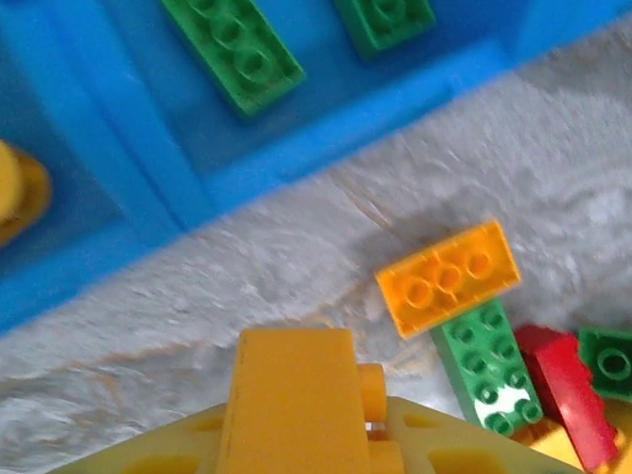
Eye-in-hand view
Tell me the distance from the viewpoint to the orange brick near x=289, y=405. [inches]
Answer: 3
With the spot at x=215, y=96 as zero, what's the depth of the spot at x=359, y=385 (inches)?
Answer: -6
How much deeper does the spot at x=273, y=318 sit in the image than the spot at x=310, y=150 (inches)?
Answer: 2
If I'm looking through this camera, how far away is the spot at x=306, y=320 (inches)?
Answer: 9
